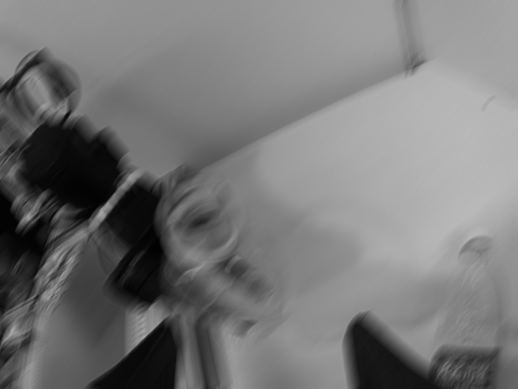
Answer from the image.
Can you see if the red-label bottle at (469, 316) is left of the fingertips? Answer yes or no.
No.
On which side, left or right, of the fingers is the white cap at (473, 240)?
Right.
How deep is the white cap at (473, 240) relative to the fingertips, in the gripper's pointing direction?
13.8 centimeters.
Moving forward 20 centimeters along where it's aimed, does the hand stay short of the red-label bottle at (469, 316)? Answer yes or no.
No.
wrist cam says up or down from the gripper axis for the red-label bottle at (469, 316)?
Down.
